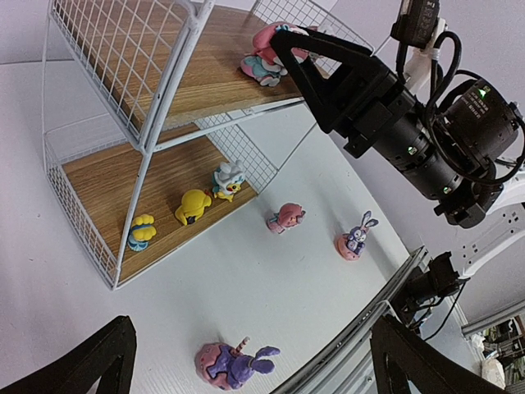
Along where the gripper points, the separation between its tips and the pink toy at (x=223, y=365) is 10.4 centimeters.
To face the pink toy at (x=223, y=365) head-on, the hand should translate 3.6 centimeters left and 21.1 centimeters down.
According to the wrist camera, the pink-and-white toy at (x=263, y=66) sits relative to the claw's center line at 9.0 centimeters up.
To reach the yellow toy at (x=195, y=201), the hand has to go left.
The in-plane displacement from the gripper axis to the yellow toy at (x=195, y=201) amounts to 7.7 centimeters left and 7.7 centimeters down.
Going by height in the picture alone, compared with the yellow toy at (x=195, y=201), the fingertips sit lower.
